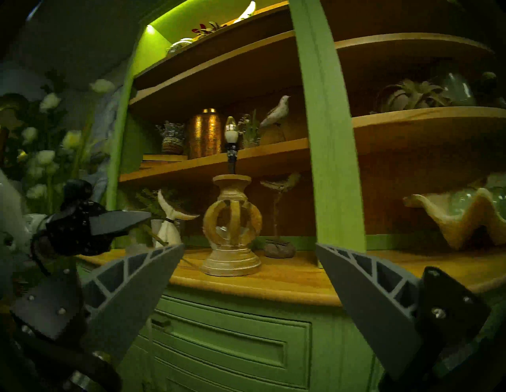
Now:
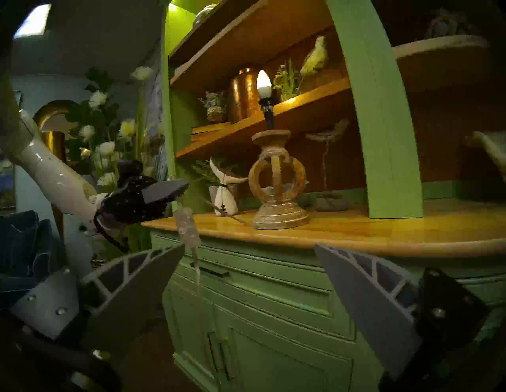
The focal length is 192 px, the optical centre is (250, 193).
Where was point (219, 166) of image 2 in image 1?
[168, 199]
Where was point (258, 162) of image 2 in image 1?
[217, 203]
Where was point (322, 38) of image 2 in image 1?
[287, 97]
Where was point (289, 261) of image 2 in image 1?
[242, 312]
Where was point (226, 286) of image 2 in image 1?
[165, 336]
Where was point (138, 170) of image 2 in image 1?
[86, 193]
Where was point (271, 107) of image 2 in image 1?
[235, 153]
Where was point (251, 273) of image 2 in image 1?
[196, 323]
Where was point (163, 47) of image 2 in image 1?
[131, 65]
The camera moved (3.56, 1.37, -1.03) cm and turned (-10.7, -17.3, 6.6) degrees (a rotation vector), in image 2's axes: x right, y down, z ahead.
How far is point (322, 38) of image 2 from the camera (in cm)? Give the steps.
Same point in image 1: (287, 97)
Lens distortion: too large to triangulate
Depth ~ 51.8 cm
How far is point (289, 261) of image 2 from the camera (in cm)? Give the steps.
Same point in image 1: (242, 312)
Lens distortion: too large to triangulate
Depth ~ 36.2 cm
